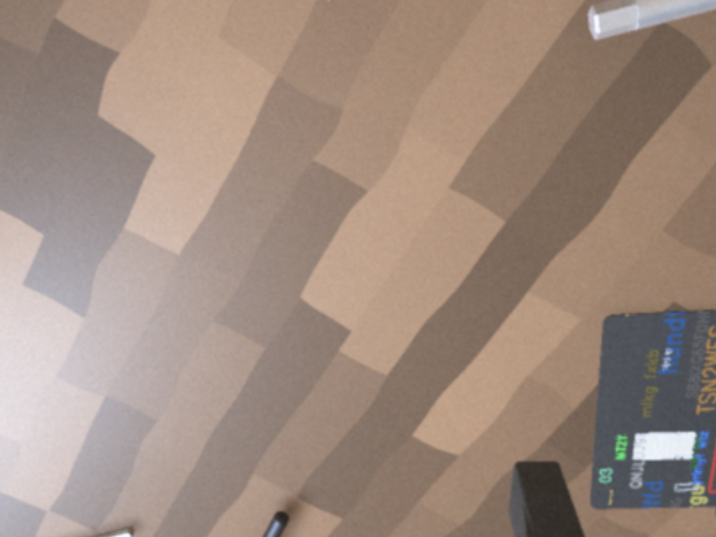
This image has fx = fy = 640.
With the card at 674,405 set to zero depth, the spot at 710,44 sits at -5 cm.
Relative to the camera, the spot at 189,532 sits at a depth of 27 cm.
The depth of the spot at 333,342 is 22 cm.
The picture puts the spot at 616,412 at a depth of 23 cm.
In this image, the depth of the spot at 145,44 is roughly 19 cm.
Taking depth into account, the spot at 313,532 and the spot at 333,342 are 9 cm apart.
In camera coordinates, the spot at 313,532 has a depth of 27 cm.
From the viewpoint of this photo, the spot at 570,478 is 24 cm away.
